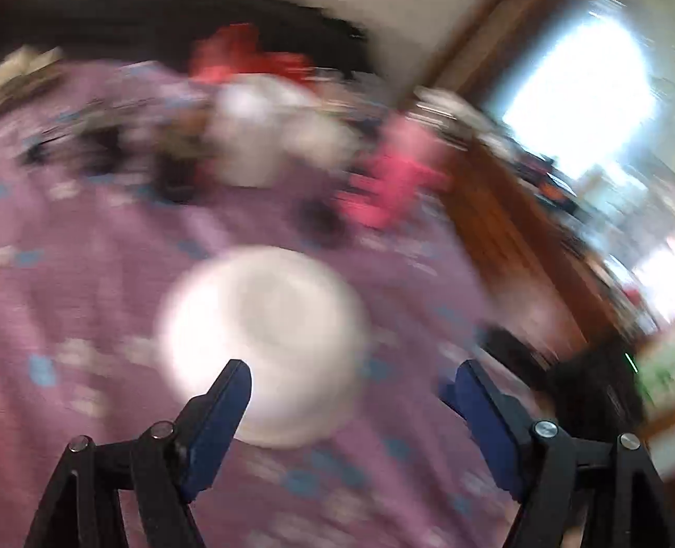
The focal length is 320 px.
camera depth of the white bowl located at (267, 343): 18.0 centimeters.
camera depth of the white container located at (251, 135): 28.6 centimeters.
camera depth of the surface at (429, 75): 132.6 centimeters.
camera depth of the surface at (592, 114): 97.4 centimeters.
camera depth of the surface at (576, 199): 84.9 centimeters.
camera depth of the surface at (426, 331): 33.7 centimeters.
